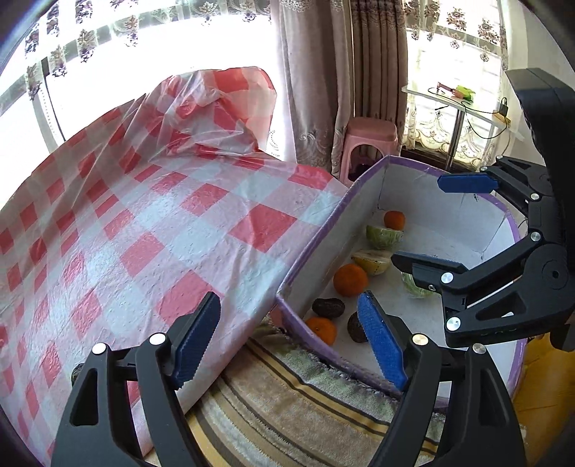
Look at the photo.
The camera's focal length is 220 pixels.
Pixel (336, 65): how much farther than pixel (205, 357)? Answer in a sentence.
Answer:
The distance from the camera to pixel (336, 65) minus the distance to pixel (205, 357) comes out to 60.3 cm.
What is the Euclidean distance between pixel (290, 275) and pixel (205, 357)? Answer in a sentence.
Answer:
Measured in 3D, the distance from pixel (290, 275) to pixel (205, 357) is 9.9 cm.
Identify whichever of pixel (290, 275) and pixel (362, 203) lies farther from the camera. Answer in a sentence.
Answer:
Of pixel (290, 275) and pixel (362, 203), the one with the larger depth is pixel (362, 203).
Could you check if pixel (188, 402) is closer to the camera than 20 cm? (yes/no)
Answer:
Yes.
Which has the larger distance to the camera, pixel (445, 117) or pixel (447, 182)? Answer in a sentence.
Answer:
Checking pixel (445, 117) against pixel (447, 182), the farther from the camera turns out to be pixel (445, 117).
